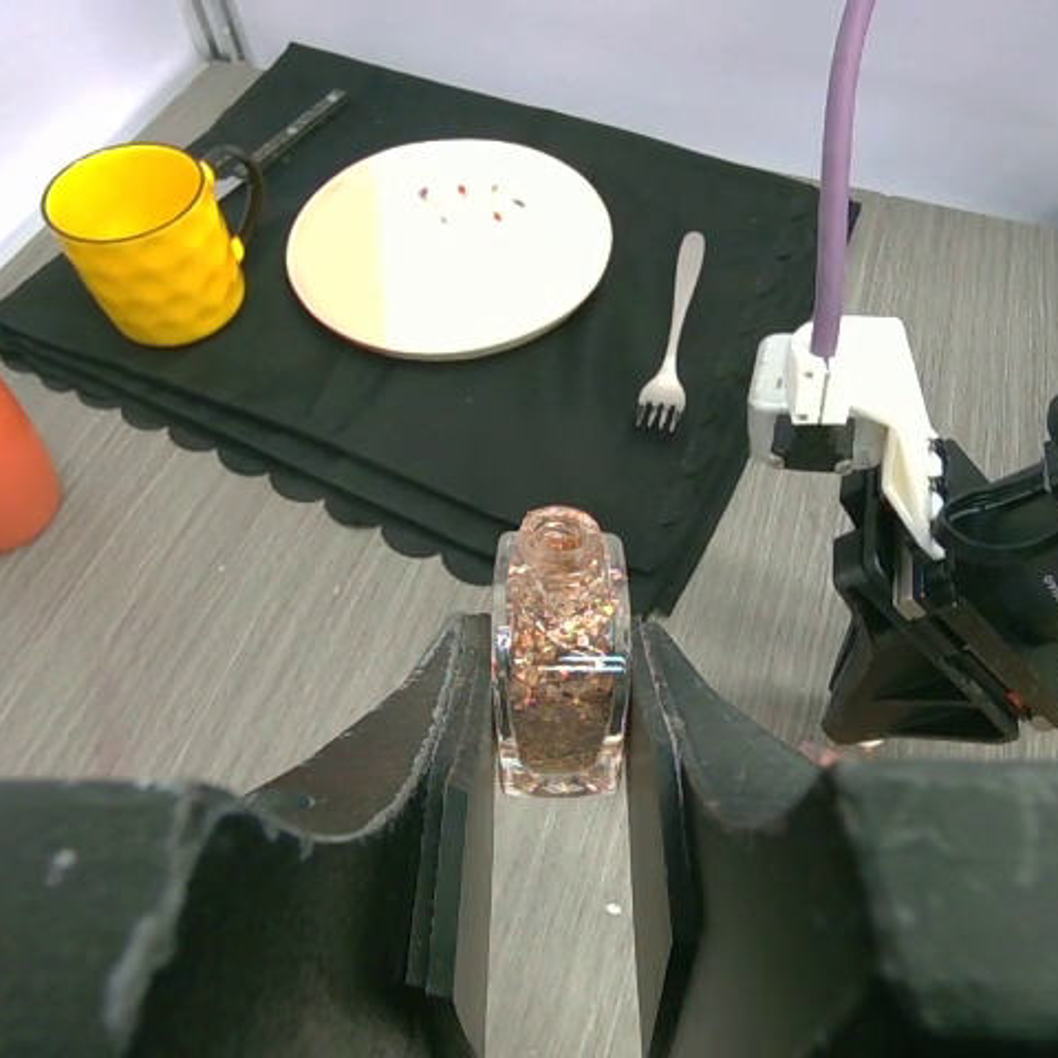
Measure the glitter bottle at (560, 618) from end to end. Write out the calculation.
Physical size ≈ 4.4 cm
Edges: (560, 508), (560, 794)
Size in pixels = 794 - 508 = 286 px
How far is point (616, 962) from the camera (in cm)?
35.0
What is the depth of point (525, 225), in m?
0.573
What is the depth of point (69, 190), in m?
0.487
